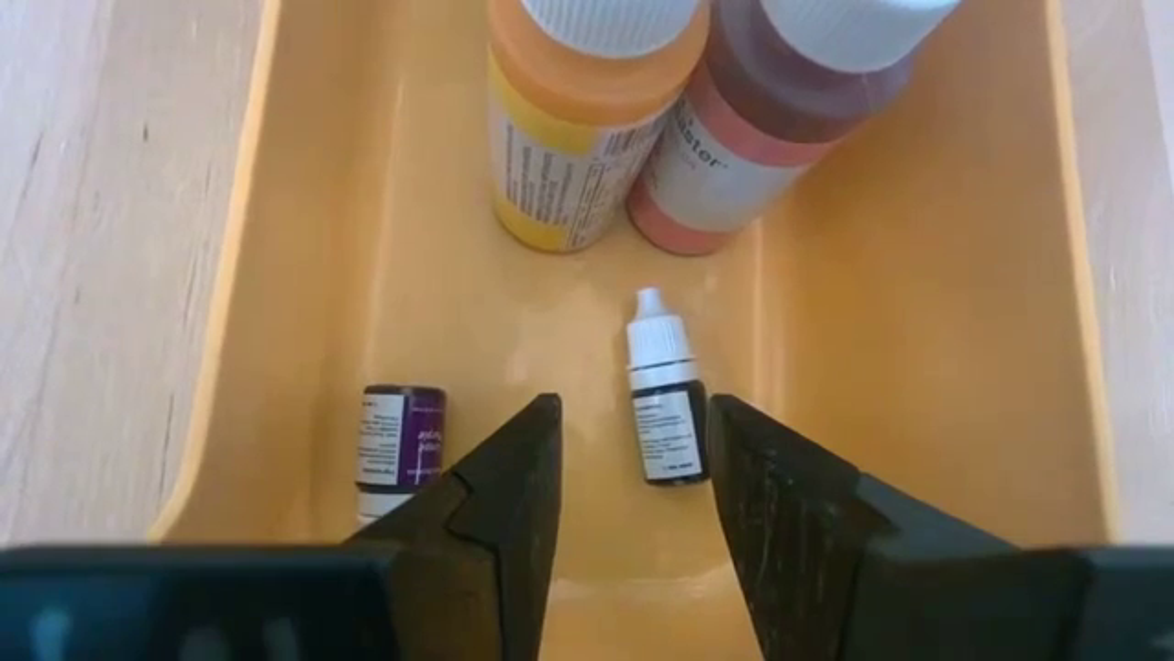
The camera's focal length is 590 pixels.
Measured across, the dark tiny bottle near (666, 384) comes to 2 cm.
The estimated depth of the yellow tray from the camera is 14 cm.
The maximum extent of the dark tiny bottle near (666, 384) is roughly 5 cm.
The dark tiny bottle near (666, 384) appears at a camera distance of 15 cm.
